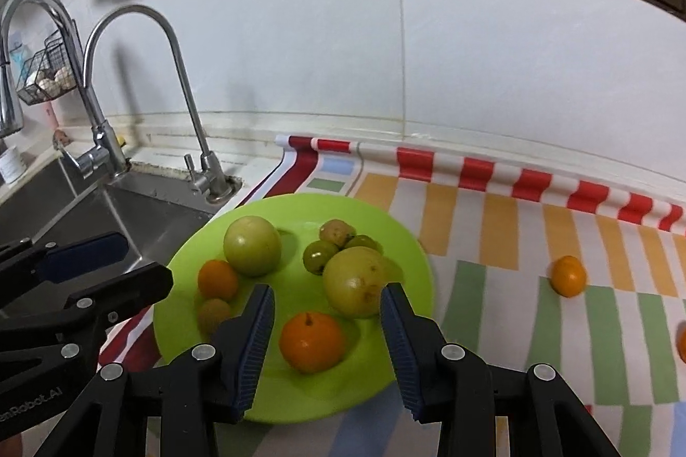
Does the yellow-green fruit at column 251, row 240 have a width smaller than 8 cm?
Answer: Yes.
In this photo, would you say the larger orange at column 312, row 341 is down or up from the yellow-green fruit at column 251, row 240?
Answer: Down.
